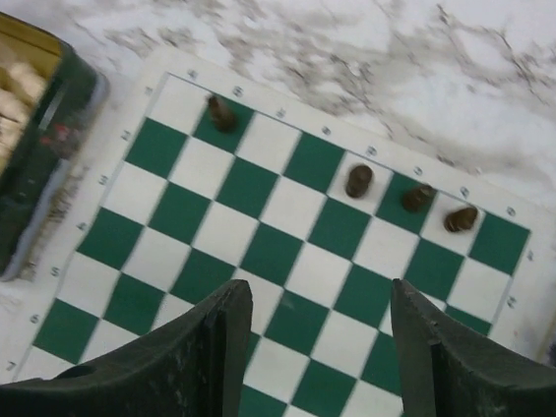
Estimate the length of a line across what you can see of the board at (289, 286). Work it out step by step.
Physical size ≈ 21.3 cm
Edges: (242, 397), (357, 127)
Apparent size = √((357 - 242)² + (397 - 127)²) = 293 px
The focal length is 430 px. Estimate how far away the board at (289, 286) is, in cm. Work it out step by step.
Depth = focal length × physical size / apparent size = 430 × 21.3 / 293 = 31.3 cm
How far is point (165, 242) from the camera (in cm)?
31.0
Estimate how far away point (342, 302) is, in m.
0.308
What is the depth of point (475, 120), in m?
0.323
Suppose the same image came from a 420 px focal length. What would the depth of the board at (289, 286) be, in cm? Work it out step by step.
Depth = focal length × physical size / apparent size = 420 × 21.3 / 293 = 30.5 cm
